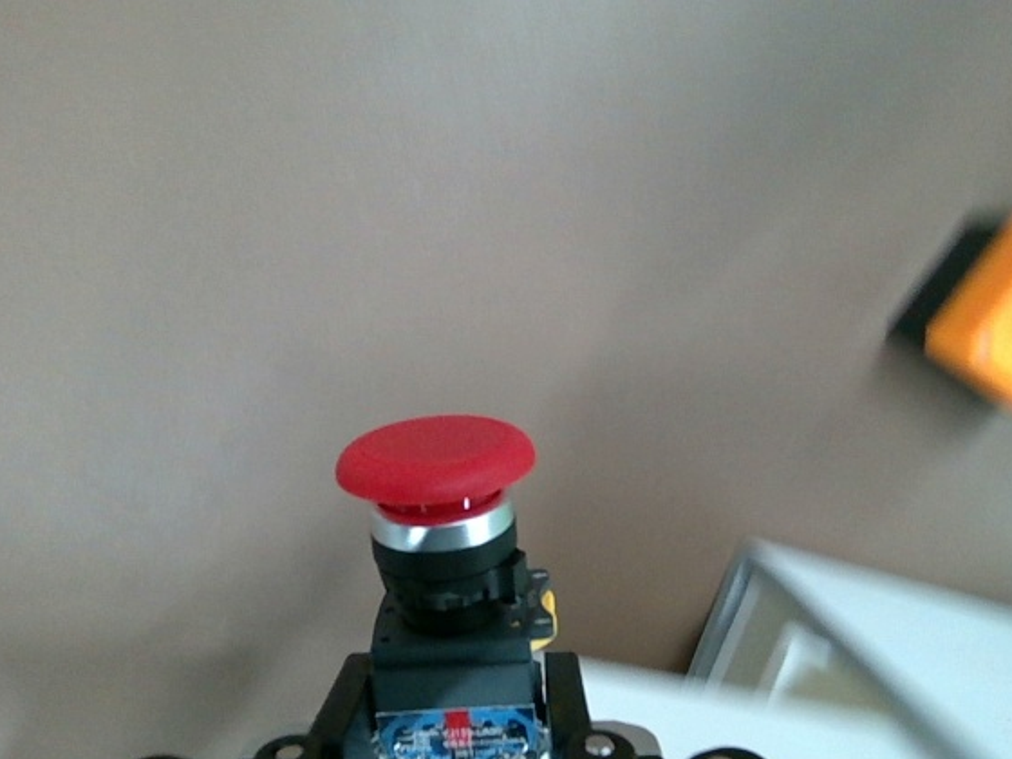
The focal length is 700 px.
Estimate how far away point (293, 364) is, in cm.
35.3
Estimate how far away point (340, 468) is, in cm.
14.1
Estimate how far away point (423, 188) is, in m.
0.33
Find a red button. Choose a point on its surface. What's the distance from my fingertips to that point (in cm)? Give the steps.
Where the fingertips would meet: at (460, 689), depth ≈ 16.4 cm
Red button: at (427, 468), depth ≈ 13.3 cm
Forward = object depth − fingertip depth = 13.3 − 16.4 = -3.1 cm
Right of the fingertips ≈ -0.4 cm
Down from the fingertips ≈ -5.3 cm
Total distance = √(forward² + right² + down²) = √((-3.1)² + (-0.4)² + (-5.3)²) = 6.2 cm
